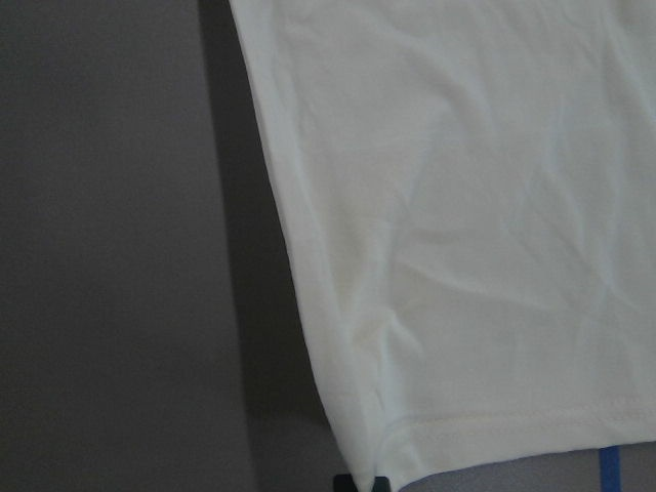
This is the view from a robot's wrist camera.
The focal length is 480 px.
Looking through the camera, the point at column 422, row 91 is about 222 millimetres away.
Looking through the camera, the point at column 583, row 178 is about 239 millimetres away.
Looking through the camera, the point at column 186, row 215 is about 192 millimetres away.
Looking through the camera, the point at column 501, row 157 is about 229 millimetres away.
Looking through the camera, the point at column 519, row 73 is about 235 millimetres away.
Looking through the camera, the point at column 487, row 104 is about 229 millimetres away.
